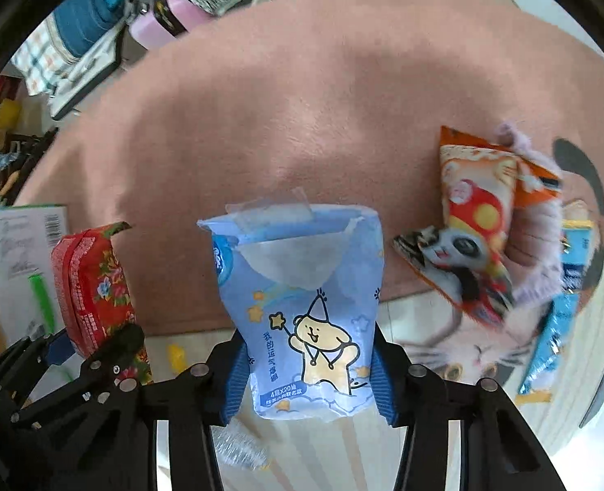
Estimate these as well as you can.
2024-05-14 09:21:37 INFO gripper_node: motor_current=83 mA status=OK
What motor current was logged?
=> 83 mA
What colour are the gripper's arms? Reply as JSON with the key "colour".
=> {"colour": "black"}
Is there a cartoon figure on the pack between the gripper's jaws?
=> Yes, there is.
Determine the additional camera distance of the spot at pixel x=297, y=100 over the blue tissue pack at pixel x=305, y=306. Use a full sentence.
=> The range offset of the spot at pixel x=297, y=100 beyond the blue tissue pack at pixel x=305, y=306 is 4.0 cm.
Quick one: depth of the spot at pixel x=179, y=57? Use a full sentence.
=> The spot at pixel x=179, y=57 is at a depth of 12.5 cm.
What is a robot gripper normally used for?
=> Grasping and holding objects
